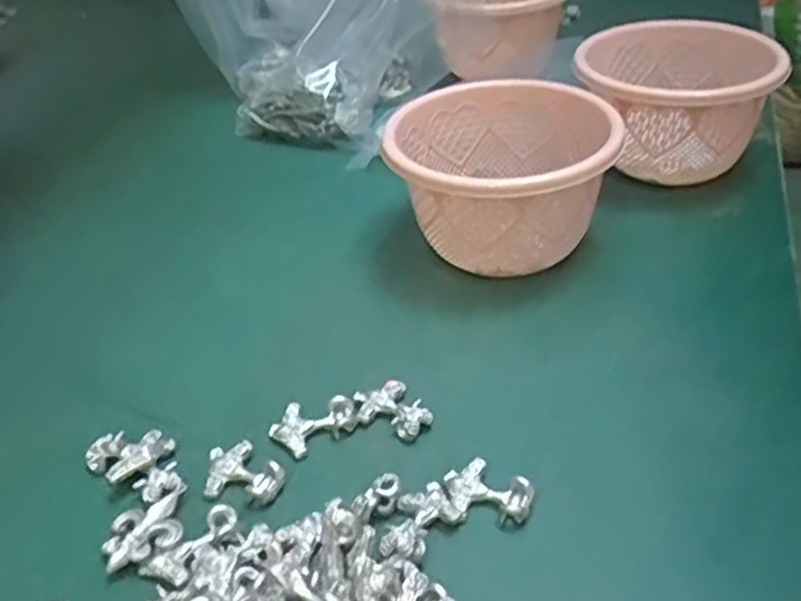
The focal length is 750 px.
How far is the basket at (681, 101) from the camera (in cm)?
59.8
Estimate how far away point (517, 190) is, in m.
0.446
